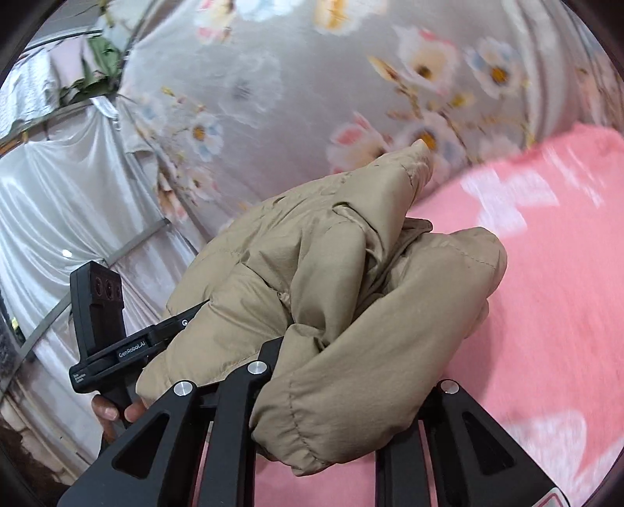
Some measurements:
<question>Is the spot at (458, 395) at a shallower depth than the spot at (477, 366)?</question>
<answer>Yes</answer>
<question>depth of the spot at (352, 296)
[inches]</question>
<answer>3.7 in.</answer>
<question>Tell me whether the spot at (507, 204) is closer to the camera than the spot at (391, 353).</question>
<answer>No</answer>
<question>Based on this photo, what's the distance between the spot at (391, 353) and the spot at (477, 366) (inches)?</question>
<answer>It's about 8.7 in.</answer>
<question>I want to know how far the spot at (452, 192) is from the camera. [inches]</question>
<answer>Estimated at 21.3 in.</answer>
